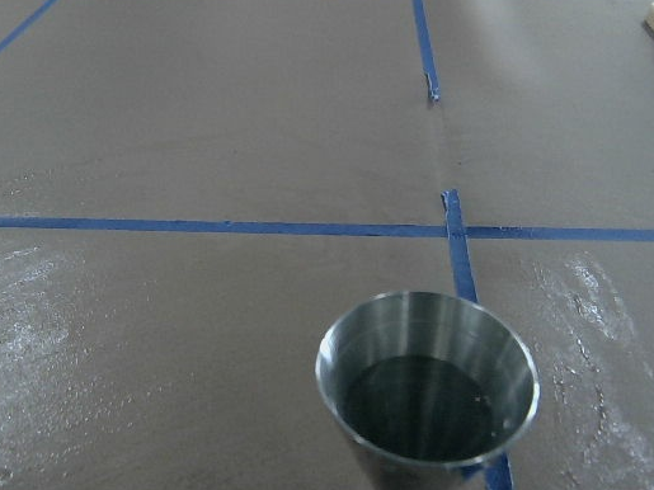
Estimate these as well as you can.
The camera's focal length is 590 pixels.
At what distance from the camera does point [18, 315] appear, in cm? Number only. 30.1
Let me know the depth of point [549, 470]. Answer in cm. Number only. 23.3
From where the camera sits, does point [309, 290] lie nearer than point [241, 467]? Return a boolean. False
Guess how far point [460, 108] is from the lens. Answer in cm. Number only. 45.4
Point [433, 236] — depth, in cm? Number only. 34.2
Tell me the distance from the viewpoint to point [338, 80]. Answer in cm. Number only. 49.3
